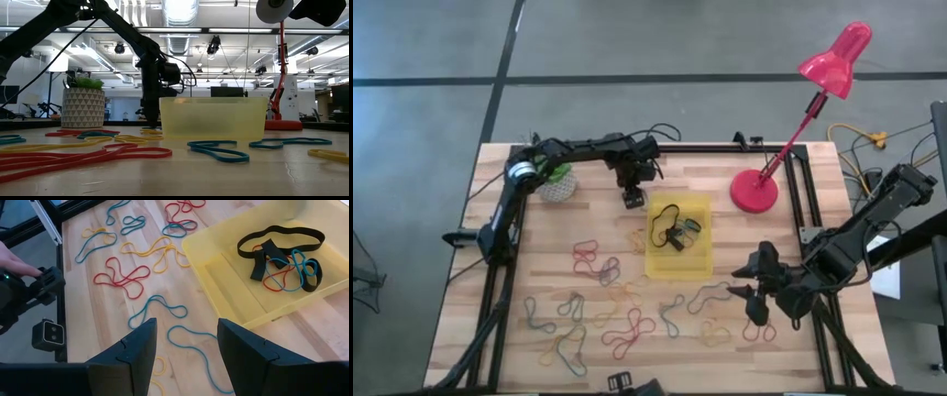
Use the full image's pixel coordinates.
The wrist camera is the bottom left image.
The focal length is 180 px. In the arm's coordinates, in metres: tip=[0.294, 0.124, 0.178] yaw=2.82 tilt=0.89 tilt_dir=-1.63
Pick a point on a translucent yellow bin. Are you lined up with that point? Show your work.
Translucent yellow bin: pixel (218, 270)
Where the gripper would land if lowered vertically: (218, 365)
Gap right in the picture ≈ 0.019 m
Gap up in the picture ≈ 0.173 m
Picture right, in the arm's axes = (cos(yaw), sin(yaw)) = (cos(2.82), sin(2.82)) = (-0.949, 0.316)
Picture up, in the arm's axes = (-sin(yaw), cos(yaw)) = (-0.316, -0.949)
Move = gap right · picture right + gap up · picture up = 0.019 · (-0.949, 0.316) + 0.173 · (-0.316, -0.949) = (-0.073, -0.158) m
Target = tip + move = (0.294, 0.124) + (-0.073, -0.158) = (0.221, -0.034) m
Length of the move = √((-0.073)² + (-0.158)²) = 0.174 m
Lined up (within 0.02 m)? 0.174 ≥ 0.02, so no
